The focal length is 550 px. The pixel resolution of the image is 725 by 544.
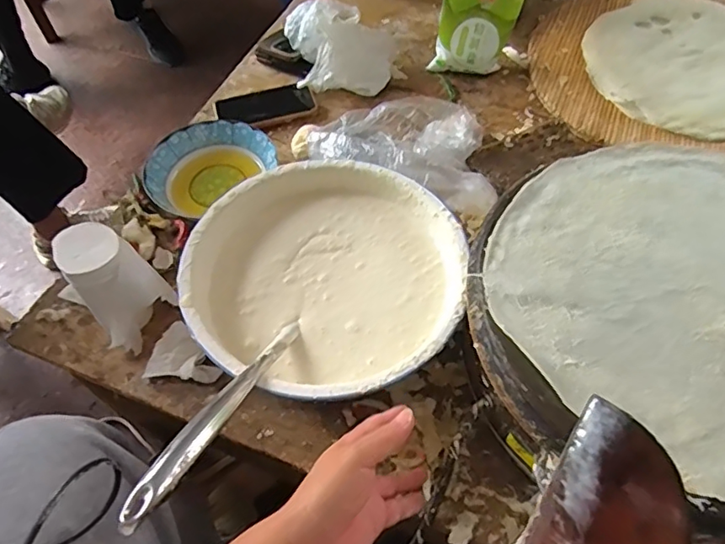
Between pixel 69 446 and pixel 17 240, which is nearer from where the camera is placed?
pixel 69 446

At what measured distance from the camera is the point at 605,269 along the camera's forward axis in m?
0.486

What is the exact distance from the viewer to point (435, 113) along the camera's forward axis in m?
0.760

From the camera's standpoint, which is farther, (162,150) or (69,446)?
(162,150)

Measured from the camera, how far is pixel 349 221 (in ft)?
2.086

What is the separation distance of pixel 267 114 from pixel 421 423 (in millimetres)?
528

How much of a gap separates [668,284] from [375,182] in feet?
1.061

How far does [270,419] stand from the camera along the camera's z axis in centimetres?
57.1

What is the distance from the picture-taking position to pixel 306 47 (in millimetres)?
844

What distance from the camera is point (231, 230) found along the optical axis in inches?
24.19

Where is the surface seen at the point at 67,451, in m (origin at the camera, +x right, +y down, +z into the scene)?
(-0.248, 0.151, 0.467)

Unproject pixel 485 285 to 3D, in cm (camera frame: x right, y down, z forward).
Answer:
(11.0, 1.2, 49.0)

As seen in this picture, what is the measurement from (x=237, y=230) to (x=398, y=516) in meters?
0.345

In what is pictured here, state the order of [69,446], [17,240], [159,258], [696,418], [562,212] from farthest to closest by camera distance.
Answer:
[17,240] → [159,258] → [562,212] → [69,446] → [696,418]

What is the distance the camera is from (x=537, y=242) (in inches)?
20.13

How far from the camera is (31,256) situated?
124.6 cm

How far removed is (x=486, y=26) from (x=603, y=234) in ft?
1.516

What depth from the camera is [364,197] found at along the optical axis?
2.143ft

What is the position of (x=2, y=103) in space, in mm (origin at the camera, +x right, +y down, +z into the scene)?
(-560, -263, 854)

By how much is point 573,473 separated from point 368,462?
0.133 m

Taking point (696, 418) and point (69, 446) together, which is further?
point (69, 446)

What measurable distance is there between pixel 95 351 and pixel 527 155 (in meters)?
0.592

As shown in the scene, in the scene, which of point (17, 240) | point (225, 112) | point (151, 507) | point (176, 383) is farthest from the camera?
point (17, 240)
